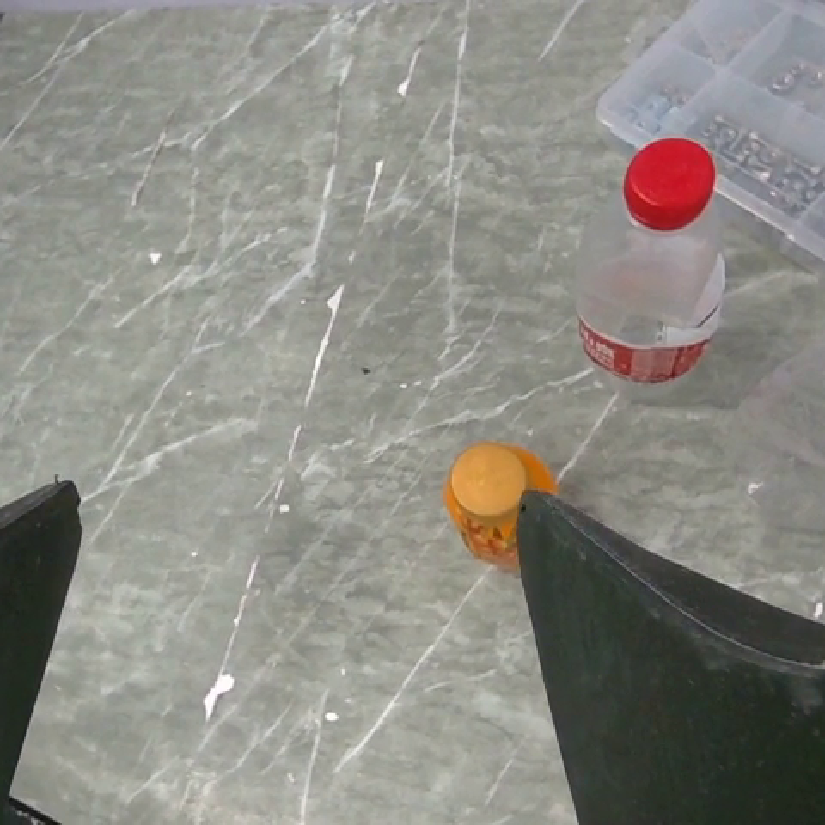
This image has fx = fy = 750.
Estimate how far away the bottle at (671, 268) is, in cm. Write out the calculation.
Real size ≈ 6.8 cm
Opposite edges: (578, 268), (724, 268)
Apparent size = 724 - 578 = 146 px
Depth = focal length · real size / apparent size = 750 · 6.8 / 146 = 34.9 cm
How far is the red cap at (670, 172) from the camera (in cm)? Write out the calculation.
Real size ≈ 3.4 cm
Opposite edges: (670, 138), (670, 229)
Apparent size = 229 - 138 = 91 px
Depth = focal length · real size / apparent size = 750 · 3.4 / 91 = 28.0 cm
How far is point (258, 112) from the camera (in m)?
0.661
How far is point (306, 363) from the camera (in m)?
0.567
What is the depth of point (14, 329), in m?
0.679
